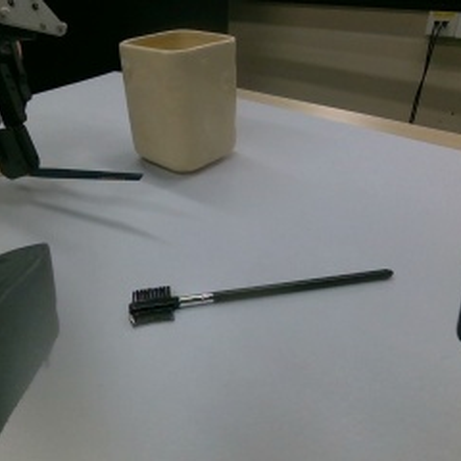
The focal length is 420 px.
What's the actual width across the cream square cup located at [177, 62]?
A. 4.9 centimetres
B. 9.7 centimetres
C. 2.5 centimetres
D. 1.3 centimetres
B.
